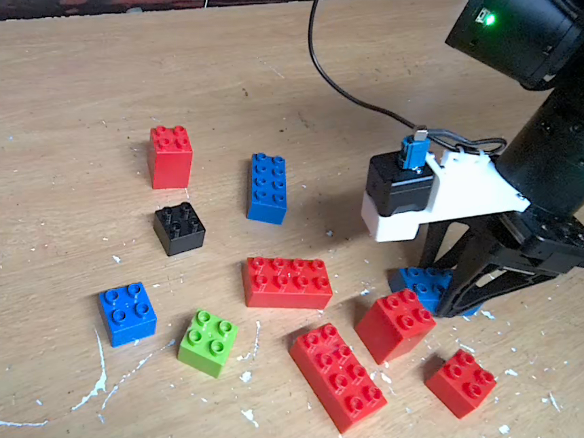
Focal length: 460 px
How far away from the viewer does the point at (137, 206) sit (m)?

0.373 m

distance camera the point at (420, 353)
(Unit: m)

0.373 m

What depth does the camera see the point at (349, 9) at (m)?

0.754 m

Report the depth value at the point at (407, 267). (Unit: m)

0.399 m

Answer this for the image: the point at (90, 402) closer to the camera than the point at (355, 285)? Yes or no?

yes

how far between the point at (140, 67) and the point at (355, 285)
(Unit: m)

0.322 m

